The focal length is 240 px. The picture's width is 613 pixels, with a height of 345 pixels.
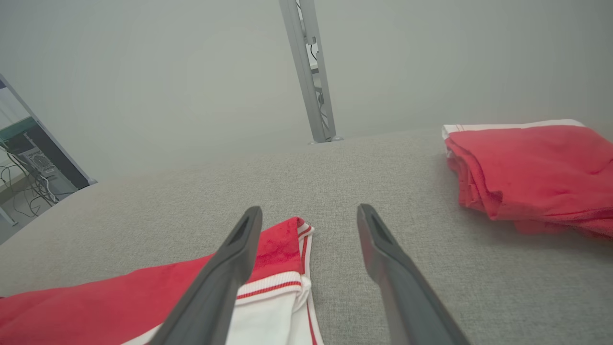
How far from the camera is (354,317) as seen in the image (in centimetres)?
16.0

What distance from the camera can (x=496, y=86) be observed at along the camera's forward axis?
565mm

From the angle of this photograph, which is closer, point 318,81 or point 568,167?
point 568,167

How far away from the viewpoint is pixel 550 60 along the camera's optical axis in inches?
20.01

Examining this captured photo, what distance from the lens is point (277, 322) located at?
158 mm

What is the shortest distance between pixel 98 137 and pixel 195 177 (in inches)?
28.61

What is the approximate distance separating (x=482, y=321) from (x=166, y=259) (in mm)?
281

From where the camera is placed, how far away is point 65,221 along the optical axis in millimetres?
391

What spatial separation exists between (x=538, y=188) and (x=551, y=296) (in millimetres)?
73

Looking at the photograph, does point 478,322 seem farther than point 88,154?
No

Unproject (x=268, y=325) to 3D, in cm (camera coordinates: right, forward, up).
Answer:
(-2.5, 15.7, -9.0)

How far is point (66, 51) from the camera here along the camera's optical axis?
0.64 meters

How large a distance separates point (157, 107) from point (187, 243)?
2.142ft

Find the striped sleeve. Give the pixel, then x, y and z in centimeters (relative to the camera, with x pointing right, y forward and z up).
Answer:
(282, 296), at (-1.7, 16.8, -7.5)

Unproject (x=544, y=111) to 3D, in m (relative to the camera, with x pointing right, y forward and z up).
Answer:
(0.603, 0.570, 0.202)

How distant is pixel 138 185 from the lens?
430 mm

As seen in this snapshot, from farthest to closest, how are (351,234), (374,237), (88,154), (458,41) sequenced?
(88,154), (458,41), (351,234), (374,237)

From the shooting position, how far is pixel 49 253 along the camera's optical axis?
0.32 meters
